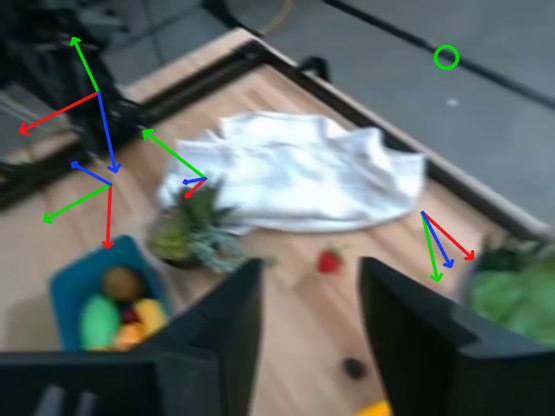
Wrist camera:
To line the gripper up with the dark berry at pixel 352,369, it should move 2.9 inches right and 11.0 inches down.
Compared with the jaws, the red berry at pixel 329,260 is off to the right.
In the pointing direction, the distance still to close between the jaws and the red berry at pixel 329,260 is 13.9 inches.
